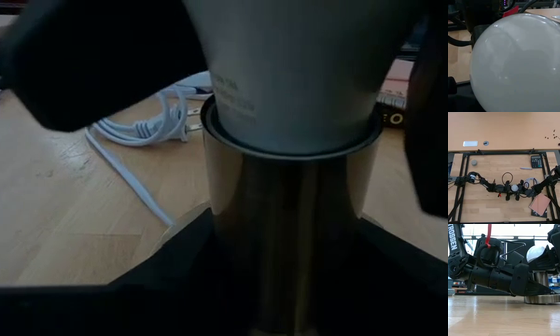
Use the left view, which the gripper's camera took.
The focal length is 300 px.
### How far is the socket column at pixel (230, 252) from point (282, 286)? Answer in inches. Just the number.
0.6

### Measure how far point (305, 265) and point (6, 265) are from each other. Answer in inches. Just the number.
5.3

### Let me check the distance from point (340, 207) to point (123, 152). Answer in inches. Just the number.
6.9

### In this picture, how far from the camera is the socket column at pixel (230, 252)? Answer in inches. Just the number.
3.1

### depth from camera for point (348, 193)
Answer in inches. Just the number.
2.5

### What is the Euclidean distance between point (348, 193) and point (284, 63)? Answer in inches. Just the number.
1.3

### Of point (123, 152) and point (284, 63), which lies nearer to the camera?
point (284, 63)

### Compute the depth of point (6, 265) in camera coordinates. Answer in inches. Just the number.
5.5

